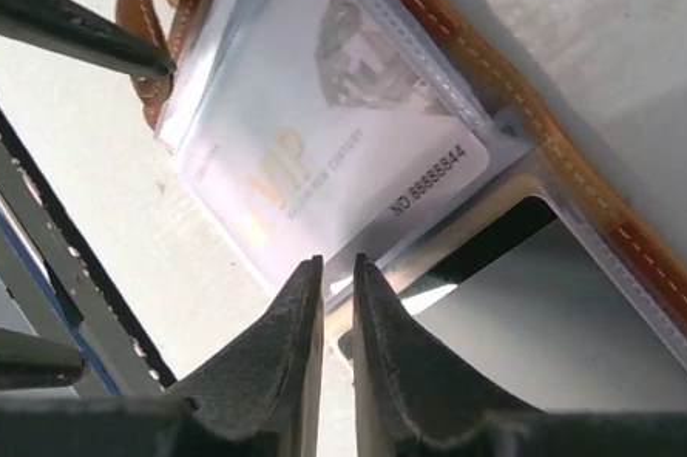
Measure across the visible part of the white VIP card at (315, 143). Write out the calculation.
Actual span ~ 5.6 cm
Edges: (232, 41), (397, 243)
Span in the image = sqrt((397 - 232)**2 + (243 - 41)**2) = 261 px
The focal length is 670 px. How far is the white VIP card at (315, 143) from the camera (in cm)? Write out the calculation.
Depth = focal length * actual span / span in the image = 670 * 5.6 / 261 = 14.4 cm
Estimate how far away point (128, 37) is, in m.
0.132
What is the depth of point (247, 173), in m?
0.161
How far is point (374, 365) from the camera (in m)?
0.089
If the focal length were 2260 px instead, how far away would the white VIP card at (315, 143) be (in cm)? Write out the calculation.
Depth = focal length * actual span / span in the image = 2260 * 5.6 / 261 = 48.5 cm
